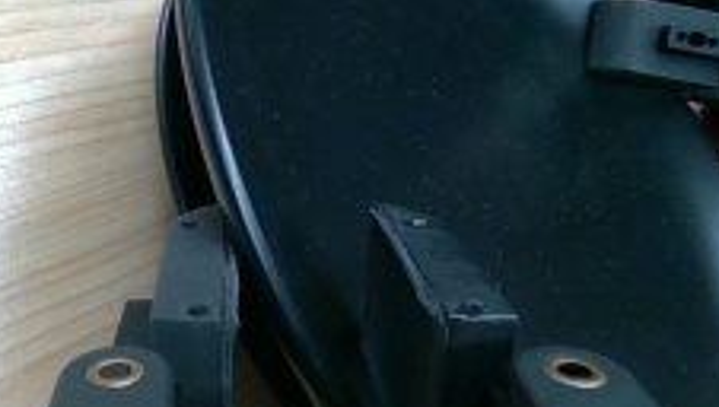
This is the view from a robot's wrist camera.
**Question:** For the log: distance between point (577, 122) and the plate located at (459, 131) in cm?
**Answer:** 5.1

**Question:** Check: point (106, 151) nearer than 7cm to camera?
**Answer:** No.

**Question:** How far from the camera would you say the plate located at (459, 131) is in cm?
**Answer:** 20.1

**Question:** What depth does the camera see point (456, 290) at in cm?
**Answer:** 8.2

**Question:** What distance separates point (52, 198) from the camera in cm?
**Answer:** 14.1

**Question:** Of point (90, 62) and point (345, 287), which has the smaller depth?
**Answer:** point (345, 287)

